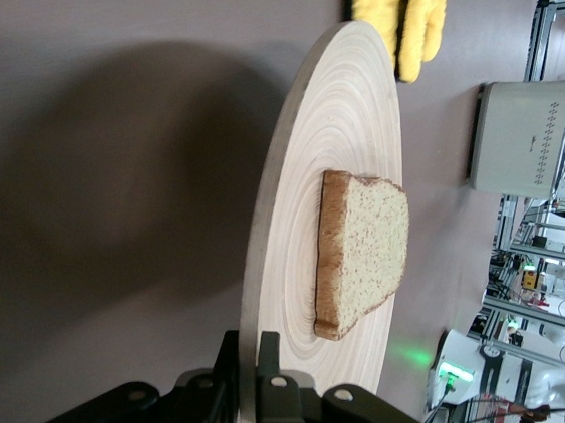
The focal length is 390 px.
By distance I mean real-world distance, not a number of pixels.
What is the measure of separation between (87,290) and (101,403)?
113 millimetres

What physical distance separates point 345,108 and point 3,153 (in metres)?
0.175

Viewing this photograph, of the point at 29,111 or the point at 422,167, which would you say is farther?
the point at 422,167

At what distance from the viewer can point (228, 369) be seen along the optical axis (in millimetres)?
128

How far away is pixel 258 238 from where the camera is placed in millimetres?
137

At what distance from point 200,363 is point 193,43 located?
0.718 feet

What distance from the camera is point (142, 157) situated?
0.216 metres

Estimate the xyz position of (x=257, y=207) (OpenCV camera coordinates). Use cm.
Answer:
(-0.9, -0.1, 14.0)

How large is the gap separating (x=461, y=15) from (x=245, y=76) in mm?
559

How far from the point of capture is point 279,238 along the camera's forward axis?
0.574ft

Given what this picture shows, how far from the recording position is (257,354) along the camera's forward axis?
0.132 meters

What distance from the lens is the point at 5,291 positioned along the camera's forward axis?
170 mm

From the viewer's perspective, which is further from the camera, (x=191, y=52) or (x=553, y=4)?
(x=553, y=4)

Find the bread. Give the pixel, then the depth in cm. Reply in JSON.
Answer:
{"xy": [367, 248], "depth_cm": 25.6}

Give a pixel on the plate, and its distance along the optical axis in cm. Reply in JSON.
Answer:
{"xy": [341, 107], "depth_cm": 22.9}

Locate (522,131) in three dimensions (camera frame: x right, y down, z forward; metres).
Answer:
(0.506, -0.168, 0.828)

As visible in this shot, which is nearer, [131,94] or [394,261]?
[131,94]

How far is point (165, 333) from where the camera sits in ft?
0.823

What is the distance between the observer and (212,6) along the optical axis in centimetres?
23.9
